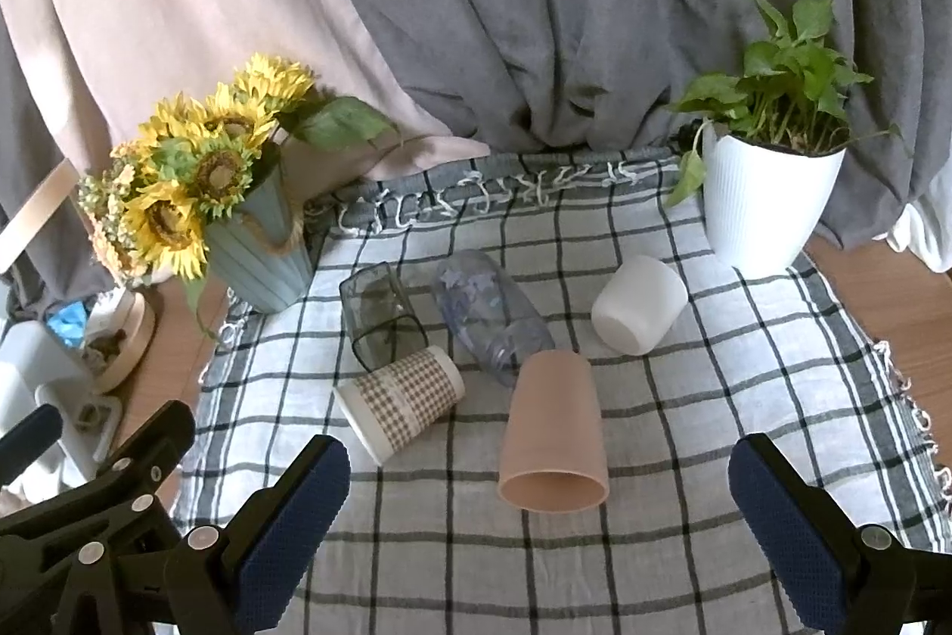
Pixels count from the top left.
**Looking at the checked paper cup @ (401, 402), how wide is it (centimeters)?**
6

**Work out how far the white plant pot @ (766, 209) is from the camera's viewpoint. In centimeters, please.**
37

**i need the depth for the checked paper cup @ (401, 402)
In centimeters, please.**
33

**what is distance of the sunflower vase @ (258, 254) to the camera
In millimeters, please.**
428

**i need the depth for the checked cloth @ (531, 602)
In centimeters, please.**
27

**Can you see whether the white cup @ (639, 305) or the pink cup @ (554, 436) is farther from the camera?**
white cup

